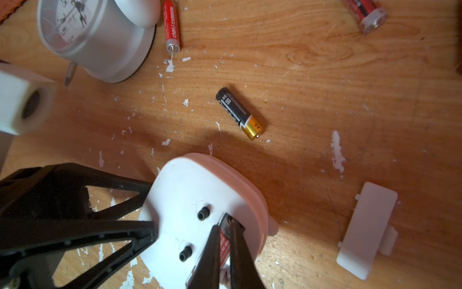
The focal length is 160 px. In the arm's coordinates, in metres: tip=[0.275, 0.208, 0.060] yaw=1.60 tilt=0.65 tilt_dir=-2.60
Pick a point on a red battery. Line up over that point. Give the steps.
Red battery: pixel (224, 246)
Spot straight below the gripper: (227, 233)
Gap right in the image ≈ 0.001 m
Gap up in the image ≈ -0.004 m
Image right, in the arm's axes = (cos(yaw), sin(yaw)) = (cos(1.60), sin(1.60)) = (-0.029, 1.000)
Image up, in the arm's axes = (-sin(yaw), cos(yaw)) = (-1.000, -0.029)
Move = gap right · image right + gap up · image up = 0.001 · (-0.029, 1.000) + (-0.004) · (-1.000, -0.029) = (0.004, 0.001) m
New position = tip + move = (0.275, 0.208) + (0.004, 0.001) = (0.279, 0.209) m
Distance to move = √(0.004² + 0.001²) = 0.004 m
Lined up to begin with (within 0.02 m)? 0.004 < 0.02, so yes
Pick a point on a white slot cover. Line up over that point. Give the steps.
White slot cover: pixel (367, 232)
Spot straight below the gripper: (227, 233)
Gap right in the image ≈ 0.084 m
Gap up in the image ≈ -0.004 m
Image right, in the arm's axes = (cos(yaw), sin(yaw)) = (cos(1.60), sin(1.60)) = (-0.029, 1.000)
Image up, in the arm's axes = (-sin(yaw), cos(yaw)) = (-1.000, -0.029)
Move = gap right · image right + gap up · image up = 0.084 · (-0.029, 1.000) + (-0.004) · (-1.000, -0.029) = (0.002, 0.084) m
New position = tip + move = (0.275, 0.208) + (0.002, 0.084) = (0.277, 0.292) m
Distance to move = √(0.002² + 0.084²) = 0.084 m
Lined up to begin with (within 0.02 m)? 0.084 ≥ 0.02, so no
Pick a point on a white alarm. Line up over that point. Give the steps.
White alarm: pixel (190, 190)
Spot straight below the gripper: (227, 233)
Gap right in the image ≈ -0.028 m
Gap up in the image ≈ 0.020 m
Image right, in the arm's axes = (cos(yaw), sin(yaw)) = (cos(1.60), sin(1.60)) = (-0.029, 1.000)
Image up, in the arm's axes = (-sin(yaw), cos(yaw)) = (-1.000, -0.029)
Move = gap right · image right + gap up · image up = -0.028 · (-0.029, 1.000) + 0.020 · (-1.000, -0.029) = (-0.019, -0.029) m
New position = tip + move = (0.275, 0.208) + (-0.019, -0.029) = (0.256, 0.179) m
Distance to move = √((-0.019)² + (-0.029)²) = 0.035 m
Lined up to begin with (within 0.02 m)? 0.035 ≥ 0.02, so no
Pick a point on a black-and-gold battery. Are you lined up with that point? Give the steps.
Black-and-gold battery: pixel (239, 112)
Spot straight below the gripper: (227, 233)
Gap right in the image ≈ -0.002 m
Gap up in the image ≈ 0.075 m
Image right, in the arm's axes = (cos(yaw), sin(yaw)) = (cos(1.60), sin(1.60)) = (-0.029, 1.000)
Image up, in the arm's axes = (-sin(yaw), cos(yaw)) = (-1.000, -0.029)
Move = gap right · image right + gap up · image up = -0.002 · (-0.029, 1.000) + 0.075 · (-1.000, -0.029) = (-0.075, -0.004) m
New position = tip + move = (0.275, 0.208) + (-0.075, -0.004) = (0.200, 0.204) m
Distance to move = √((-0.075)² + (-0.004)²) = 0.075 m
Lined up (within 0.02 m)? 0.075 ≥ 0.02, so no
